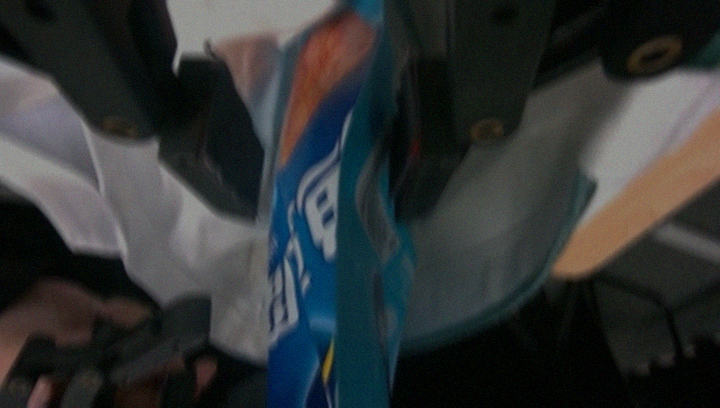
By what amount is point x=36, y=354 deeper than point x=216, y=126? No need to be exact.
8 cm.
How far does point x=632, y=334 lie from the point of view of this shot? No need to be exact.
167 cm.
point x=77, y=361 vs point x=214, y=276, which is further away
Point x=214, y=276.
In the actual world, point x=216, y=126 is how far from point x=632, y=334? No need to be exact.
214 cm.
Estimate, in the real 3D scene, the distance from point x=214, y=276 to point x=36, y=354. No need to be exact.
12 cm.
